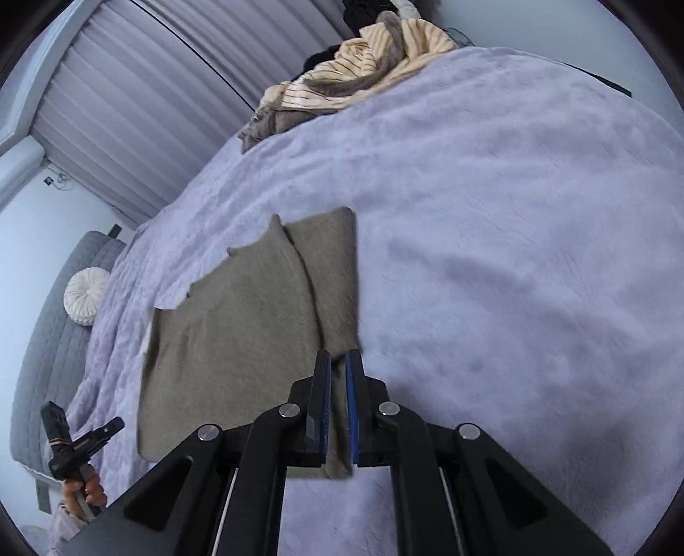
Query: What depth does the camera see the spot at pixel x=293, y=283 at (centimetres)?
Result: 25.3 cm
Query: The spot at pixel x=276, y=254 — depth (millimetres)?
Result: 299 mm
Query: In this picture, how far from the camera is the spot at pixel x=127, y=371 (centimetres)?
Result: 51.8 cm
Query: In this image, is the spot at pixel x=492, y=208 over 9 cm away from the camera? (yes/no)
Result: Yes
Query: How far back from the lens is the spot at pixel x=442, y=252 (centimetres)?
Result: 17.2 cm
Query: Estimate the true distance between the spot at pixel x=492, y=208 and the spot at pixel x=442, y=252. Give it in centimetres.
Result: 5.2 cm
